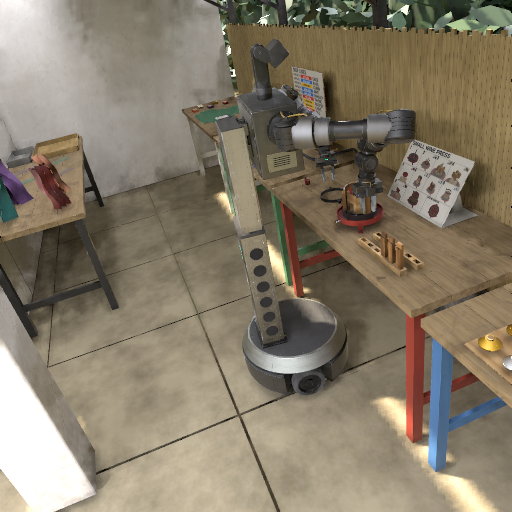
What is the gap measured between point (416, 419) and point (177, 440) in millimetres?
1132

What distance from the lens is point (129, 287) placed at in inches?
137.42

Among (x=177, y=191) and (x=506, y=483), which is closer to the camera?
(x=506, y=483)

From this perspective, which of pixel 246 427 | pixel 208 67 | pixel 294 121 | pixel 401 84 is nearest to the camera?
pixel 294 121

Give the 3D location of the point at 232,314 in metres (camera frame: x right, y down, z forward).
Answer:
(-0.156, 0.387, 2.978)

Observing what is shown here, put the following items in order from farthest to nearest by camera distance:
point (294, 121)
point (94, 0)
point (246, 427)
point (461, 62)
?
1. point (94, 0)
2. point (246, 427)
3. point (461, 62)
4. point (294, 121)

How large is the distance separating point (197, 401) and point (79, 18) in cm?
398.9

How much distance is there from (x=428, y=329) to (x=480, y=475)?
0.793m

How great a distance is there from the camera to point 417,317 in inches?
63.50

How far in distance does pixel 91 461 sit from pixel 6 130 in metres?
3.825

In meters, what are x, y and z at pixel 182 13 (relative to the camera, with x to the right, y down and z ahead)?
(-0.770, -2.541, 4.714)

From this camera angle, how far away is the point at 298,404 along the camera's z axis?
2262 mm

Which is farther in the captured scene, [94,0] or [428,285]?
[94,0]

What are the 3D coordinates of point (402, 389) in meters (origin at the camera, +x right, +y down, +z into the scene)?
(0.726, 0.662, 2.230)

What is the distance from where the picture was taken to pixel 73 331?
123.06 inches

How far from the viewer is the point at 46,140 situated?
189.68 inches

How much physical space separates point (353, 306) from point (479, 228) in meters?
1.073

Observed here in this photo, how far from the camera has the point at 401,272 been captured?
67.43 inches

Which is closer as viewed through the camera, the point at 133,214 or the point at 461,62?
the point at 461,62

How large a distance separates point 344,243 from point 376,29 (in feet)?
4.275

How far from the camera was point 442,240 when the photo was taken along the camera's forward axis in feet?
6.176

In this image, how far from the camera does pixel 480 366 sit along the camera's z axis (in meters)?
1.297

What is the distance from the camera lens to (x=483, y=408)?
1781mm
